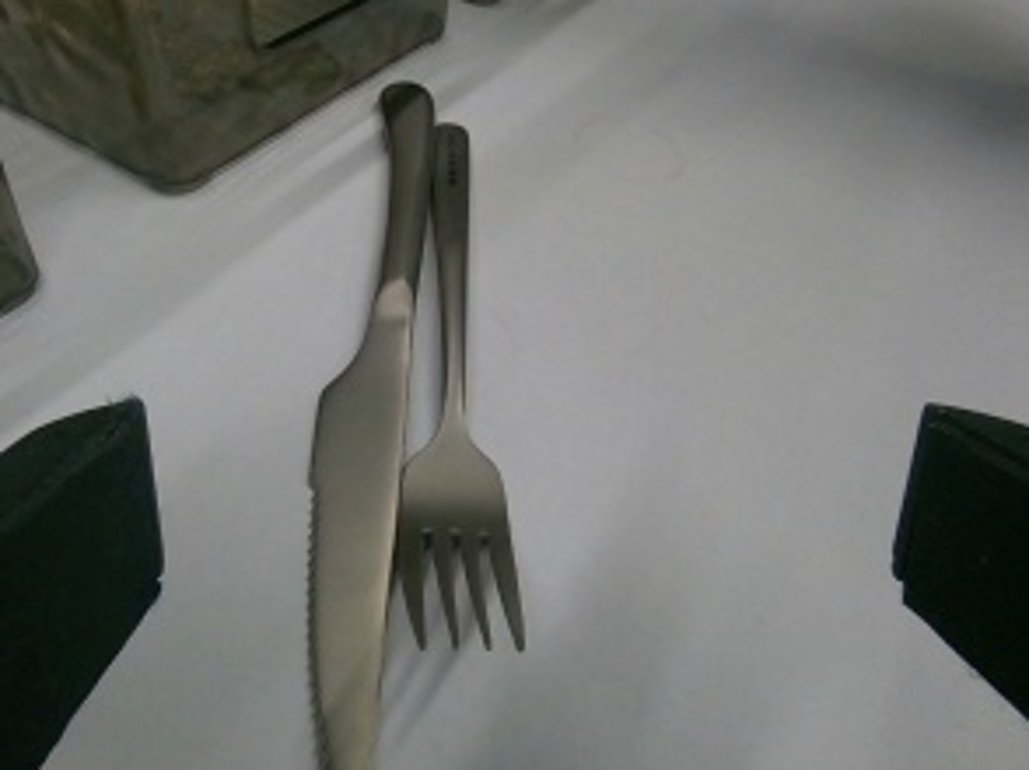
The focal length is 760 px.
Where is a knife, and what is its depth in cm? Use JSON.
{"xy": [362, 404], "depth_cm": 18.1}
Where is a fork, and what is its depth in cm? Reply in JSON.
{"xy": [449, 512], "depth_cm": 16.4}
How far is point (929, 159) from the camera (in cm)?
29.3
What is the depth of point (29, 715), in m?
0.067
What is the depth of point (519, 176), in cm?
25.3
